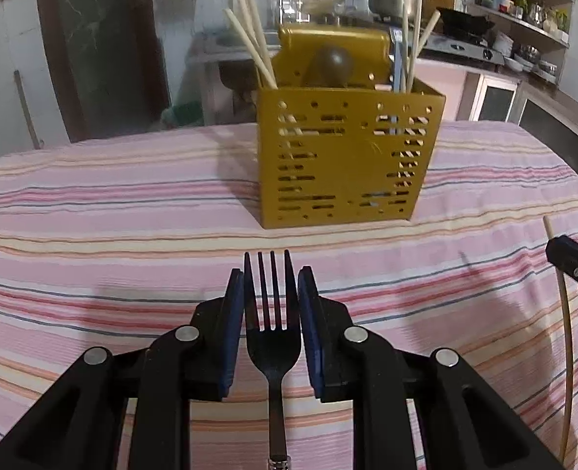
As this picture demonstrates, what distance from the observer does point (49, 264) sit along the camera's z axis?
0.214 meters

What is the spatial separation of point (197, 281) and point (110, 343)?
8.4 cm

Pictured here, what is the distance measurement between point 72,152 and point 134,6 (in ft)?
3.872

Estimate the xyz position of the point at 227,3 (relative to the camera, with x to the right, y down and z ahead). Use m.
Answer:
(-0.265, -1.040, 1.054)

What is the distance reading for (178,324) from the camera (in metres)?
0.198

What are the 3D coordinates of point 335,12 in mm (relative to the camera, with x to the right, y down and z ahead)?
(246, -1053, 1150)

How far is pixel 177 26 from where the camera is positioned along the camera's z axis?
3.548 feet

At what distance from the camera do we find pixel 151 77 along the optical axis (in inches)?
48.75

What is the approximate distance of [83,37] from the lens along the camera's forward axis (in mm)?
980

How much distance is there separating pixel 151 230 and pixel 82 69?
1489 mm

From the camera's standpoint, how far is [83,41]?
3.269ft

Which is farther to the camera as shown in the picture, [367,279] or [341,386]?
[367,279]

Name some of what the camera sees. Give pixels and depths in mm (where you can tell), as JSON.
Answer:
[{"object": "gold perforated holder", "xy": [344, 156], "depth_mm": 227}, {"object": "striped worktop", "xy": [74, 234], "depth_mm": 242}, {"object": "green-handled fork", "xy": [272, 332]}]

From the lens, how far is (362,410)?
54mm

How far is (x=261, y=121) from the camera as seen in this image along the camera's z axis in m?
0.198

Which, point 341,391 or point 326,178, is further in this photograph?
point 326,178

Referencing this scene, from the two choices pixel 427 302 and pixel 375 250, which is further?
pixel 375 250

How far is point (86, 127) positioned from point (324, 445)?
5.882 ft
